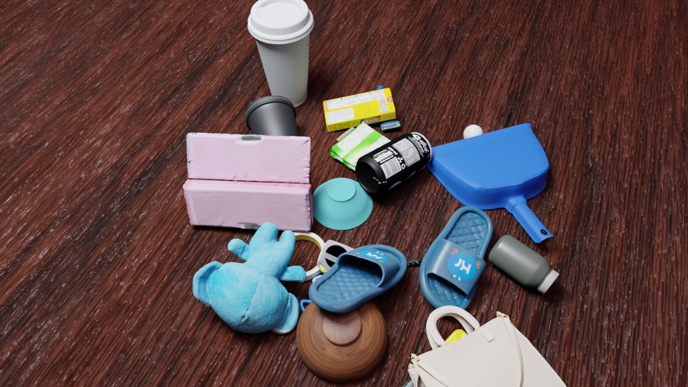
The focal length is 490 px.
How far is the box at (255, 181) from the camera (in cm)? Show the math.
Opposite edges: (183, 185), (310, 185)
Actual size across the view ≈ 22.8 cm
Apparent size = 310 - 183 = 127 px
Distance = focal length · actual size / apparent size = 490 · 22.8 / 127 = 88.0 cm
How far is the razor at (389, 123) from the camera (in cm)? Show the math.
Opposite edges: (382, 84), (391, 130)
Actual size across the view ≈ 10.4 cm
Apparent size = √((391 - 382)² + (130 - 84)²) = 47 px
Distance = focal length · actual size / apparent size = 490 · 10.4 / 47 = 108.4 cm
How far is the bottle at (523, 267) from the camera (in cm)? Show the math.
Opposite edges: (494, 245), (552, 284)
Actual size across the view ≈ 12.0 cm
Apparent size = √((552 - 494)² + (284 - 245)²) = 70 px
Distance = focal length · actual size / apparent size = 490 · 12.0 / 70 = 84.0 cm
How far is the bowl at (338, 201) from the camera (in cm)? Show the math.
Opposite edges: (312, 204), (373, 204)
Actual size across the view ≈ 11.6 cm
Apparent size = 373 - 312 = 61 px
Distance = focal length · actual size / apparent size = 490 · 11.6 / 61 = 93.2 cm
